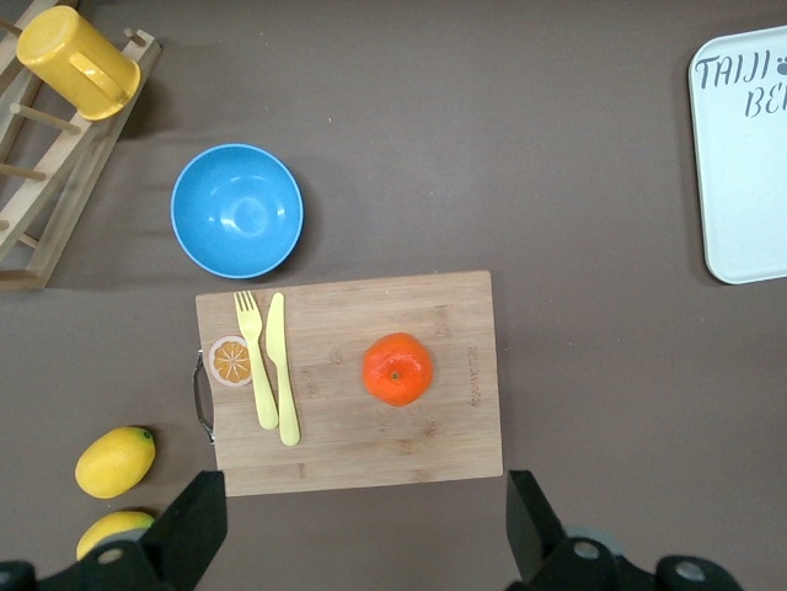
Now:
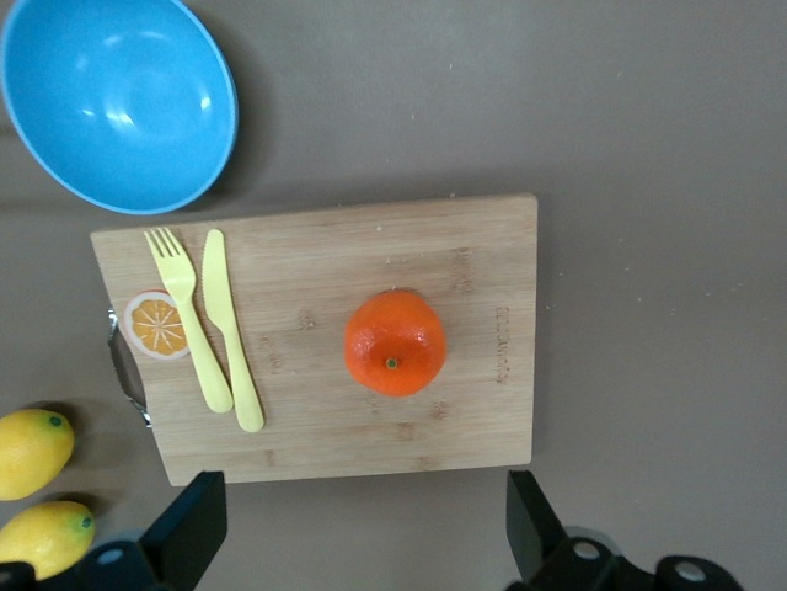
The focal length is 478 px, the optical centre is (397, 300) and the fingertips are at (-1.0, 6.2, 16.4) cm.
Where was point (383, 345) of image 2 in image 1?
[389, 363]
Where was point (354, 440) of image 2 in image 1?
[366, 454]
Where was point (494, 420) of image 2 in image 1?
[472, 437]
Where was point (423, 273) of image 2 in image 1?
[416, 323]
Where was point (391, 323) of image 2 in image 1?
[395, 349]
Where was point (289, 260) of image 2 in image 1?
[326, 314]
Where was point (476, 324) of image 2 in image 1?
[454, 360]
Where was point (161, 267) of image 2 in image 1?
[240, 318]
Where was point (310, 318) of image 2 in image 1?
[338, 355]
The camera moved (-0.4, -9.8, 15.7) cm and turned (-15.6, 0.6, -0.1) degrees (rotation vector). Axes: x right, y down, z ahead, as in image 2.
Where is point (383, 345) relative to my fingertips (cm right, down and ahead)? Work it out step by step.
Same point in image 1: (389, 363)
Lens distortion: small
With the camera's turn undone = (389, 363) rotated by (15.6, -0.6, 0.1) degrees = (384, 232)
Shift in y = 232 - 345 = -113 px
Pixels from centre = 232 - 300 = -68 px
Depth = (focal length × move down - pixels from centre × move ahead) / shift = (478 × (-9.8) - (-68) × 15.7) / (-113) = (-4684.4 - (-1067.6)) / (-113) = -3616.8 / (-113) = 32.0 cm
Right of the camera = (x - centre x) × depth / focal length = (383 - 397) × 32.0 / 478 = -0.9 cm
Down from the camera = (y - centre y) × depth / focal length = (345 - 300) × 32.0 / 478 = 3.0 cm
From the fingertips = (right, down, depth) - fingertips = (-0.9, 3.0, 32.0) - (-1.0, 6.2, 16.4) = (0.1, -3.2, 15.6) cm
Between the fingers? no
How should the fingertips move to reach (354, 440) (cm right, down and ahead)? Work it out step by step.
Same point in image 1: (366, 454)
Lens distortion: small
With the camera's turn undone = (366, 454) rotated by (15.6, -0.6, 0.1) degrees = (362, 319)
Shift in y = 319 - 440 = -121 px
Pixels from centre = 319 - 300 = 19 px
Depth = (focal length × move down - pixels from centre × move ahead) / shift = (478 × (-9.8) - 19 × 15.7) / (-121) = (-4684.4 - 298.3) / (-121) = -4982.7 / (-121) = 41.2 cm
Right of the camera = (x - centre x) × depth / focal length = (354 - 397) × 41.2 / 478 = -3.7 cm
Down from the camera = (y - centre y) × depth / focal length = (440 - 300) × 41.2 / 478 = 12.1 cm
From the fingertips = (right, down, depth) - fingertips = (-3.7, 12.1, 41.2) - (-1.0, 6.2, 16.4) = (-2.7, 5.9, 24.8) cm
Between the fingers? no
